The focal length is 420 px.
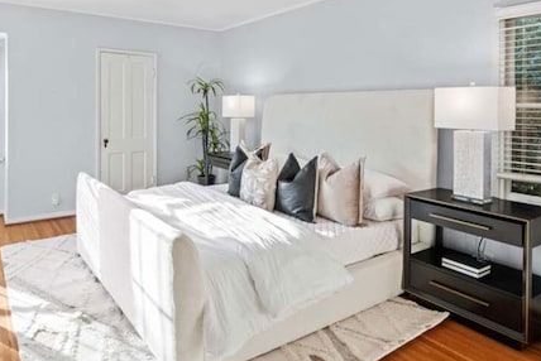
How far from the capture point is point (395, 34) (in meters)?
3.70

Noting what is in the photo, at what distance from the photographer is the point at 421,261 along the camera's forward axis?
3.06 meters

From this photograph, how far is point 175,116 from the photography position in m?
5.77

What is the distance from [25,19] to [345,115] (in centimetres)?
369

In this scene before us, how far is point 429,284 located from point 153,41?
4392mm

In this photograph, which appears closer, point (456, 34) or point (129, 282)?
point (129, 282)

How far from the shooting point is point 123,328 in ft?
8.41

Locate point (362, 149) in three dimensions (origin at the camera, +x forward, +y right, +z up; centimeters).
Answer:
(377, 79, 28)

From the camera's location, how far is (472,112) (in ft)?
9.04

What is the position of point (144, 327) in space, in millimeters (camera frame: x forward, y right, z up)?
(2338, -698, -809)

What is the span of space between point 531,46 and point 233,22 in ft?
11.8

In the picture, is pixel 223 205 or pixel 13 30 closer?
pixel 223 205

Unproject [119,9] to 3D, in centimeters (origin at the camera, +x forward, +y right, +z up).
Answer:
(475, -178, 202)

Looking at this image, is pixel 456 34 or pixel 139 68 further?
pixel 139 68

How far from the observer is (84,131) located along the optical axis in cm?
502

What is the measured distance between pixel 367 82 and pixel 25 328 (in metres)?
3.32

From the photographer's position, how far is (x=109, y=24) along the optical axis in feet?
16.5

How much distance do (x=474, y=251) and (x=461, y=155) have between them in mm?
806

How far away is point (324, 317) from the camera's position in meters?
2.66

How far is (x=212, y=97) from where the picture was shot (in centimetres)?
604

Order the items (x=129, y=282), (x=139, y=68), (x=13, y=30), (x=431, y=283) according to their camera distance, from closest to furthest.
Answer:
(x=129, y=282), (x=431, y=283), (x=13, y=30), (x=139, y=68)

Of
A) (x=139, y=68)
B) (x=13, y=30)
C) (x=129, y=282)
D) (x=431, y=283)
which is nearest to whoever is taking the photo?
(x=129, y=282)

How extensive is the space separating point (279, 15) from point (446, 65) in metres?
2.24
